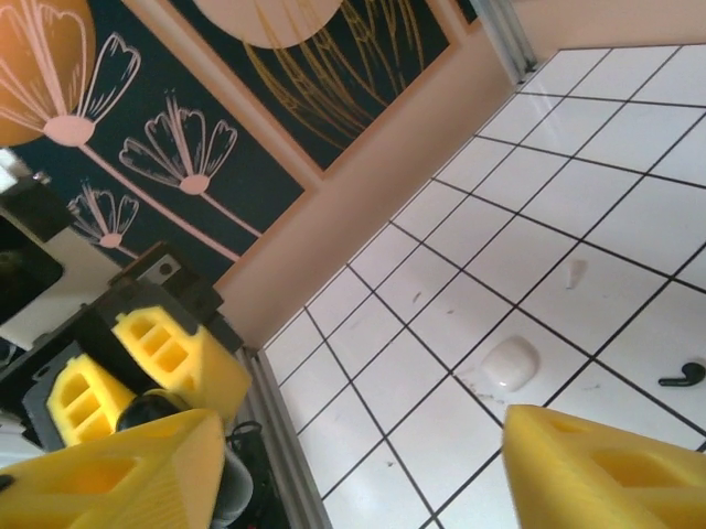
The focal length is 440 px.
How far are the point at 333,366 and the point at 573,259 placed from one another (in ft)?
1.066

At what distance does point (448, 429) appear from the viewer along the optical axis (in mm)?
432

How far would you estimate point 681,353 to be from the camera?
34.5cm

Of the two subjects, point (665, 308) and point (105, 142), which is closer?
point (665, 308)

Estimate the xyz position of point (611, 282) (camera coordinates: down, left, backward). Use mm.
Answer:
(13, -250, -418)

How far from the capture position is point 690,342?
1.133 feet

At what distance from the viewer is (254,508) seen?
0.496m

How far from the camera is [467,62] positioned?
29.90 inches

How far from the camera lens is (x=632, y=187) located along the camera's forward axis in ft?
1.534

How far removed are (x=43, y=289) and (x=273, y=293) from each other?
0.606 meters

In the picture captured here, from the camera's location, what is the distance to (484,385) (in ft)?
1.430

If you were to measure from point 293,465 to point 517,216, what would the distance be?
41.4cm

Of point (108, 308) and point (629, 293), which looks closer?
point (108, 308)

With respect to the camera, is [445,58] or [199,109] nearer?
[199,109]

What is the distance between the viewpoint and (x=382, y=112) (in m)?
0.736

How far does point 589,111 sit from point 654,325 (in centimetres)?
34.1

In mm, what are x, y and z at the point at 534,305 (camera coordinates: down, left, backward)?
(39, -191, -455)
